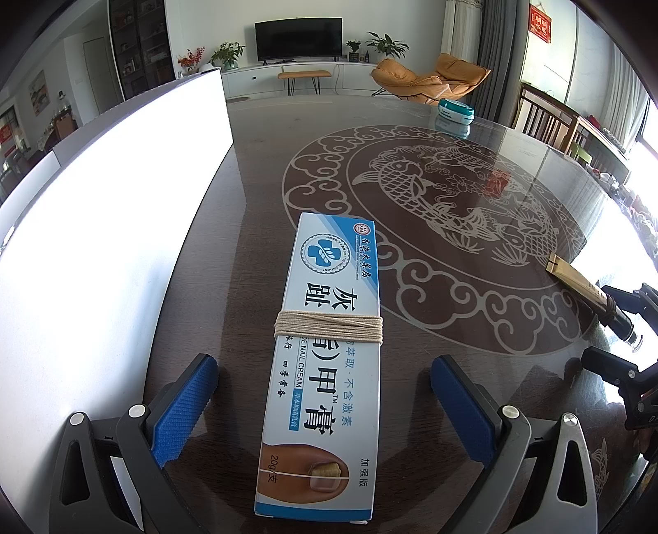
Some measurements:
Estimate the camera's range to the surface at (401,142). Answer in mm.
It's about 245 millimeters away.
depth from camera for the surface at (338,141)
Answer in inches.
Roughly 9.4 inches.
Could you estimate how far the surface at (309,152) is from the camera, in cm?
The depth is 22.2 centimeters.
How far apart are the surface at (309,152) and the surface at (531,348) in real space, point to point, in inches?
They're about 9.5 inches apart.
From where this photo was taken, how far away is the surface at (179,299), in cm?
Estimated at 12.7 centimeters.
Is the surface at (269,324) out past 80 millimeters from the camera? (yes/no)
yes
